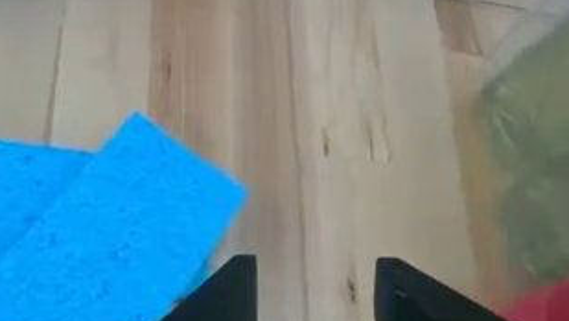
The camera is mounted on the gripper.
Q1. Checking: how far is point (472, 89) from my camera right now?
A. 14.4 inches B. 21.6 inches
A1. A. 14.4 inches

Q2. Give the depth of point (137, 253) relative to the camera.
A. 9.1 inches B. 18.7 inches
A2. A. 9.1 inches

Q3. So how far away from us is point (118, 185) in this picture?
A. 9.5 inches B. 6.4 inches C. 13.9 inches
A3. A. 9.5 inches

